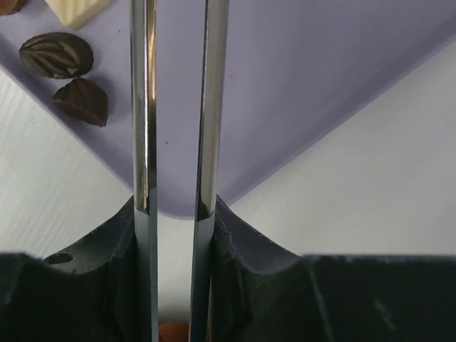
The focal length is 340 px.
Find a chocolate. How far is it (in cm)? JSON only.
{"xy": [56, 53], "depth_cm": 16.9}
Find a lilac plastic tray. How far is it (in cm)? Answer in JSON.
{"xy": [335, 27], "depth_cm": 16.7}
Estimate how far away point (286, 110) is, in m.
0.184
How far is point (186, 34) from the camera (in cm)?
17.4
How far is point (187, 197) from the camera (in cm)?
21.0
